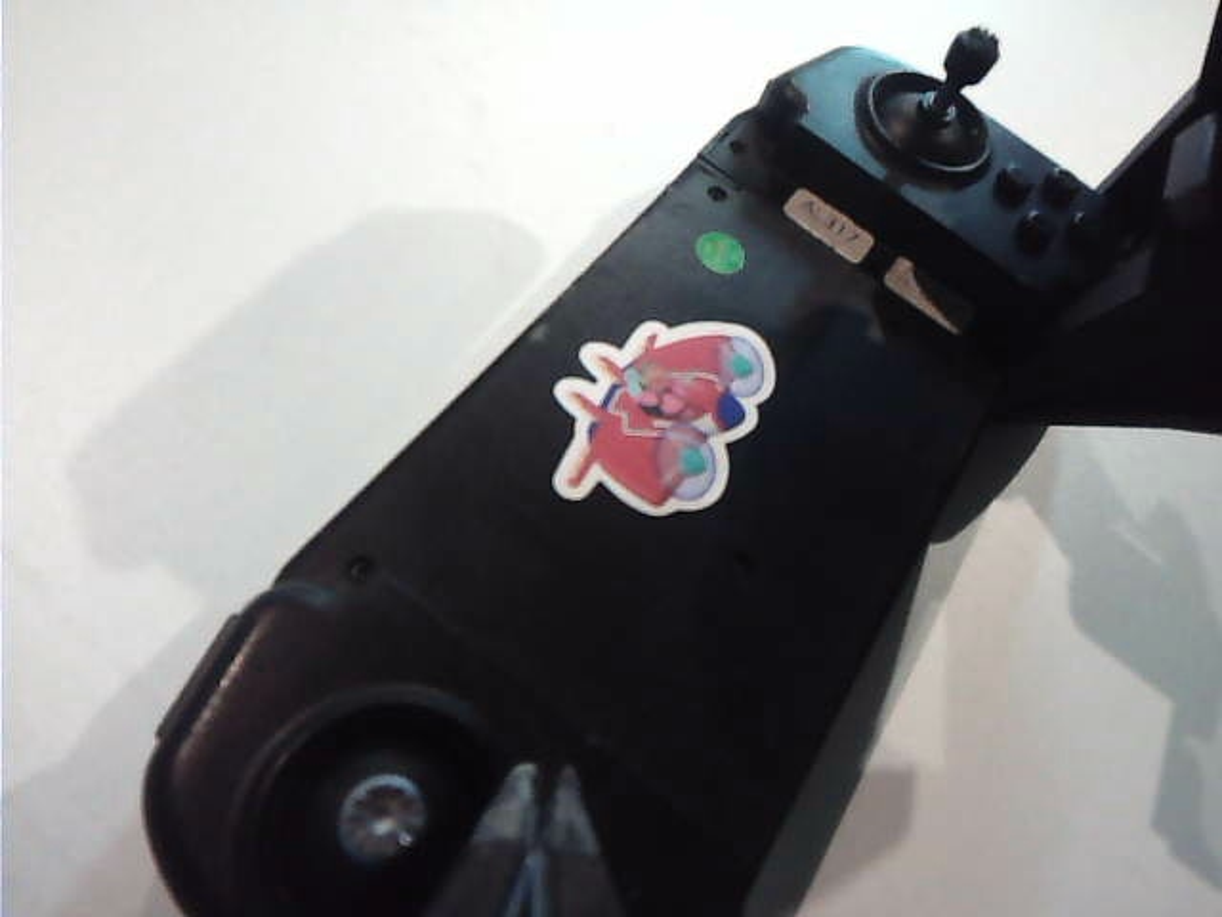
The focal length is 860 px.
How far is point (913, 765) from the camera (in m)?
0.173
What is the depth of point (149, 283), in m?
0.163
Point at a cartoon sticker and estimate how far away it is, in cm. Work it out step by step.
Location: (673, 396)
Edges: (573, 418), (757, 418)
Apparent span = 757 - 573 = 184 px
Physical span ≈ 3.3 cm
Depth = focal length · physical span / apparent span = 860 · 3.3 / 184 = 15.4 cm
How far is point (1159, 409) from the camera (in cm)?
15.5
